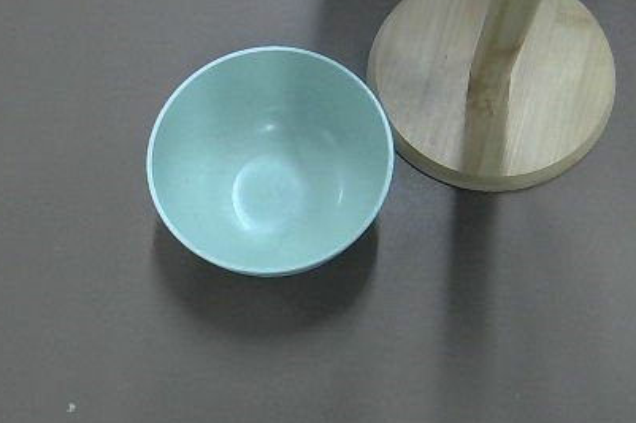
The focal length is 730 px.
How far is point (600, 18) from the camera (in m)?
0.47
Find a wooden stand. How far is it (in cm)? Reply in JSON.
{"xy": [492, 64], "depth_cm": 42.1}
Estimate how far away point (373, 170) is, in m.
0.40
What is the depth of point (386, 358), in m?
0.42
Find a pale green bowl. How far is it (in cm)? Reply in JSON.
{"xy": [273, 159], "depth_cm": 44.2}
